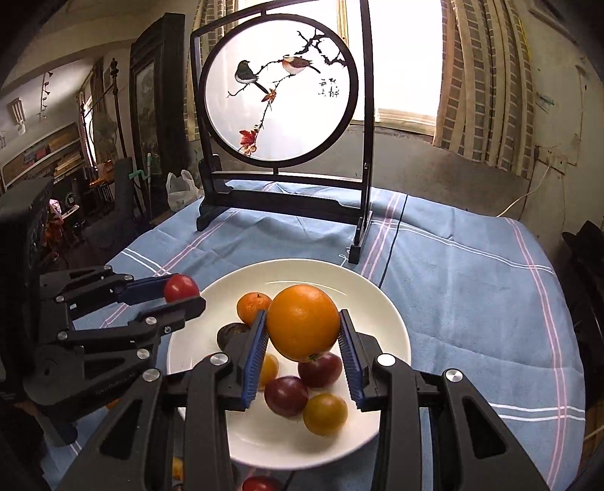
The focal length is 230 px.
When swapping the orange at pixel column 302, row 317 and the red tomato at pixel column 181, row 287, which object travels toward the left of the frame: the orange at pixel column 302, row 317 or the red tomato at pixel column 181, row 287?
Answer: the orange
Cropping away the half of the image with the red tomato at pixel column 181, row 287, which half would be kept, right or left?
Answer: right
